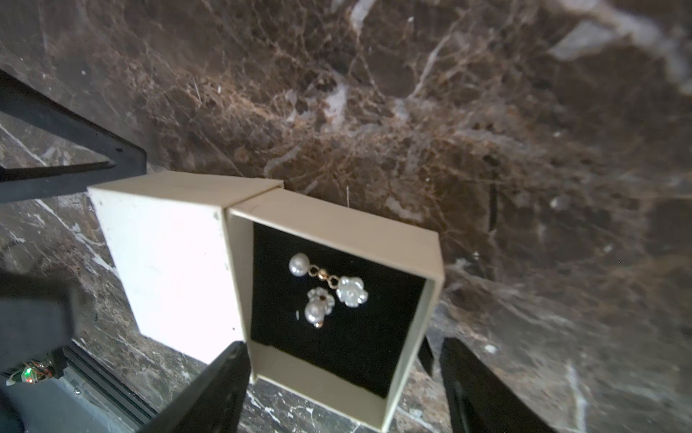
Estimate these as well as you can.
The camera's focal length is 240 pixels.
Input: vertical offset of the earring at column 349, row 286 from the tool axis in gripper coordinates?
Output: up: 0.025 m
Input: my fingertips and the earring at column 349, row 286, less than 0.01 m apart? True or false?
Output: false
